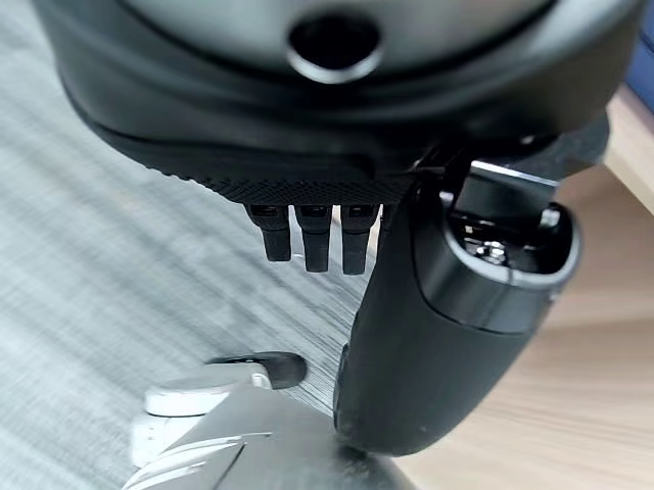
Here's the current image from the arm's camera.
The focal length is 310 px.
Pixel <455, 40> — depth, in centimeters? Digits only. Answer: 4.2
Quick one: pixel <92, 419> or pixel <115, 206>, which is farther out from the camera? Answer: pixel <115, 206>
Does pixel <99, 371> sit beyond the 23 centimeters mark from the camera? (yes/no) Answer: yes
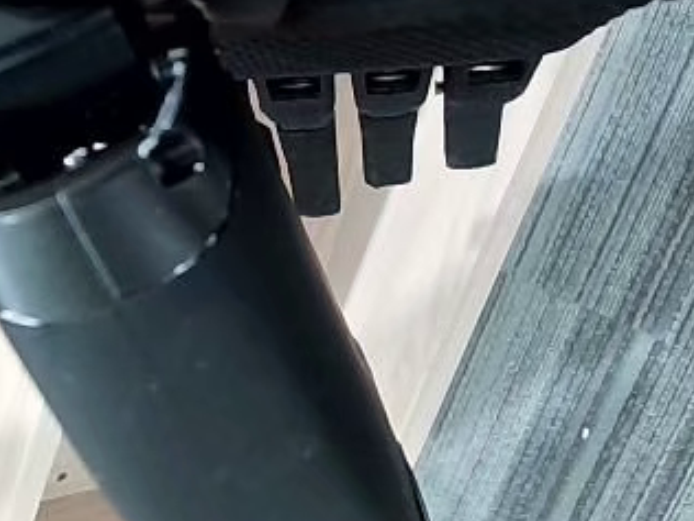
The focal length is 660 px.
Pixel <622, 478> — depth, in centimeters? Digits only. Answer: 64.2
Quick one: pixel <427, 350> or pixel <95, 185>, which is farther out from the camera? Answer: pixel <427, 350>
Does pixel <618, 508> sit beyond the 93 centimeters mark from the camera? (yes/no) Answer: no
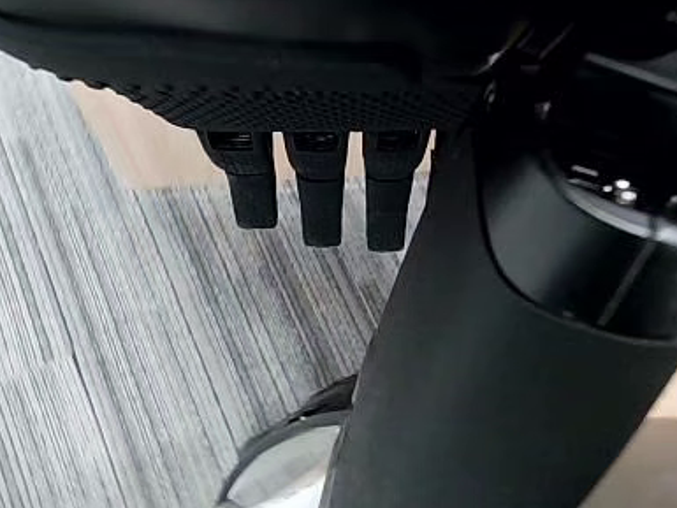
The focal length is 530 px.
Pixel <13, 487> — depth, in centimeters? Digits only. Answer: 54.1
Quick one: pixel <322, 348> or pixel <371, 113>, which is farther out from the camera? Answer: pixel <322, 348>
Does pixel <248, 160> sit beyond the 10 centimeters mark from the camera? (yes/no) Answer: yes
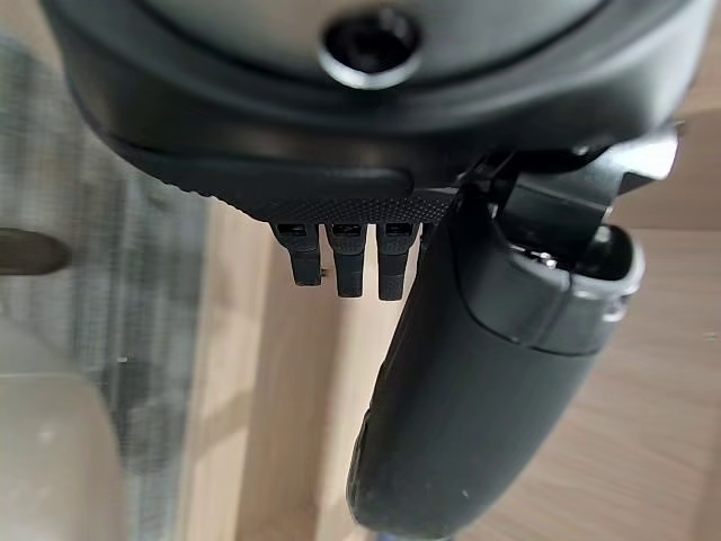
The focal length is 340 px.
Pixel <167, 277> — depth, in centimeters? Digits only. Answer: 65.8
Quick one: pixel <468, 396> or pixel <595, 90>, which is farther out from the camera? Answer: pixel <468, 396>
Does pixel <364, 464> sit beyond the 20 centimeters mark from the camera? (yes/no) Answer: no
